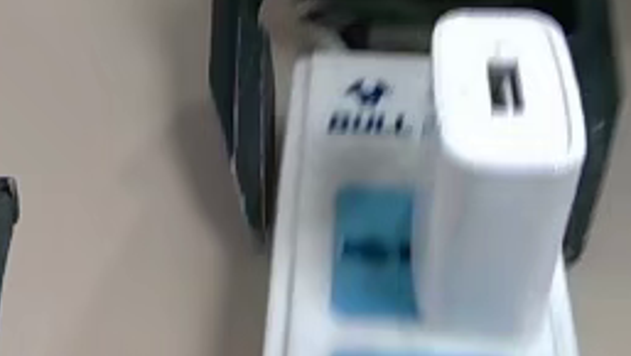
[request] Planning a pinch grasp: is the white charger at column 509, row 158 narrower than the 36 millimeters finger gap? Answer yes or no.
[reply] Yes.
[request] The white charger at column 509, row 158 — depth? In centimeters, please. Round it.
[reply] 15
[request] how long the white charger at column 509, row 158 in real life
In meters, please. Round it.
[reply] 0.06
